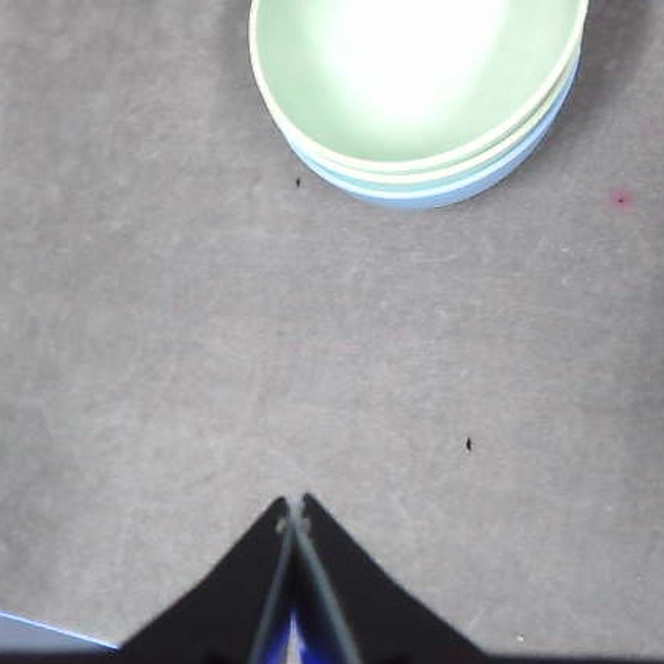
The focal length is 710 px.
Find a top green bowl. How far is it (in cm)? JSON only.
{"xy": [383, 86], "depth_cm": 35.3}
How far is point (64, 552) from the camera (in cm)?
38.3
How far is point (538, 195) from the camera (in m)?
0.345
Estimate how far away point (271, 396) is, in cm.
36.6
